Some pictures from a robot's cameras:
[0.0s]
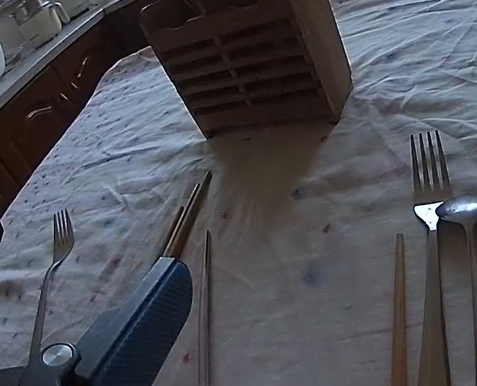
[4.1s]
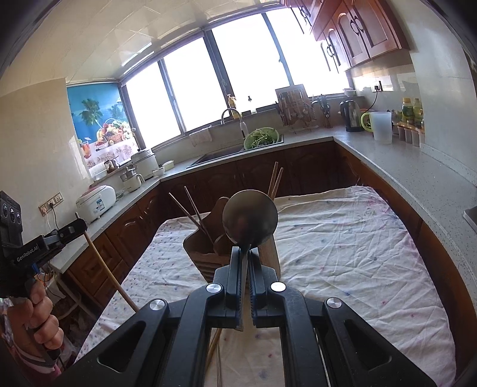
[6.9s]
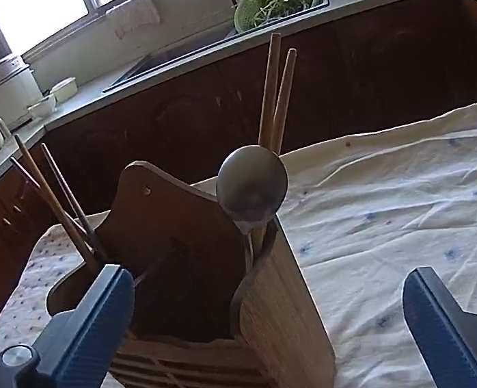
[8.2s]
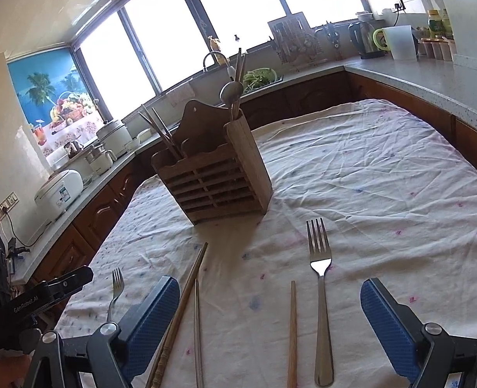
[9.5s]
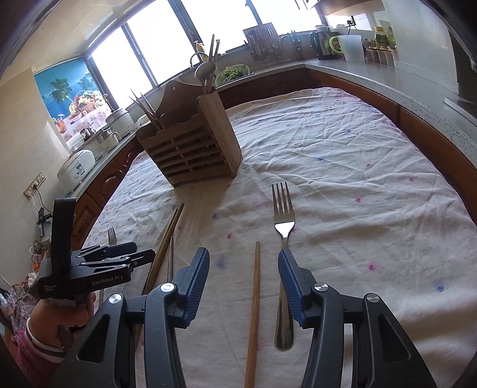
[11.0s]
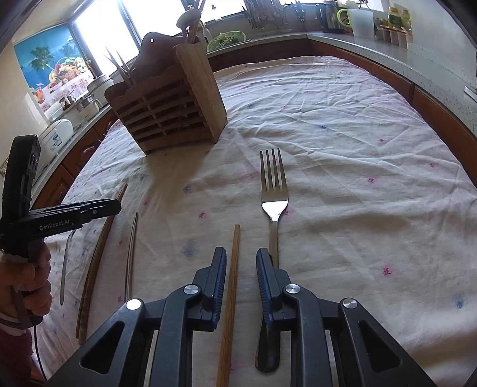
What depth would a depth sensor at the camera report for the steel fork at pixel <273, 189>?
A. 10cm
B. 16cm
B
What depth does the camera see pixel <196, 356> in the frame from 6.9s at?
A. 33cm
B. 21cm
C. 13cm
B
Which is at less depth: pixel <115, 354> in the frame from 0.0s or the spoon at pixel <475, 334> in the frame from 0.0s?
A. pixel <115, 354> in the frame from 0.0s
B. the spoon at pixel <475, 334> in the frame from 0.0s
A
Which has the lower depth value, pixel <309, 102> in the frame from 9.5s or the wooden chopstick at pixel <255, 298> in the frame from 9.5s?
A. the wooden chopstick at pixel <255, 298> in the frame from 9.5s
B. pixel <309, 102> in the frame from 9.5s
A
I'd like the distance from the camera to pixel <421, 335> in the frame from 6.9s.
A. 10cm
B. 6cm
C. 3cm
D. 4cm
A
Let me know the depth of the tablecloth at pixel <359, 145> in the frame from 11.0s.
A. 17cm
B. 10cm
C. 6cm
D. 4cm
A
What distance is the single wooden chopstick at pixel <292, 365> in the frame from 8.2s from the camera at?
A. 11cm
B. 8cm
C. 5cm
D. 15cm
D
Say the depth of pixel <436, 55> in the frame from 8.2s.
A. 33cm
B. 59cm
B
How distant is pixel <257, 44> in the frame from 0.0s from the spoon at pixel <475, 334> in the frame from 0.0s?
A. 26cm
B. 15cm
A
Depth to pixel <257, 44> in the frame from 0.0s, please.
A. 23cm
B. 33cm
B
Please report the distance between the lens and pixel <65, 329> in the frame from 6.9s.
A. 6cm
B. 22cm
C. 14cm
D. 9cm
D
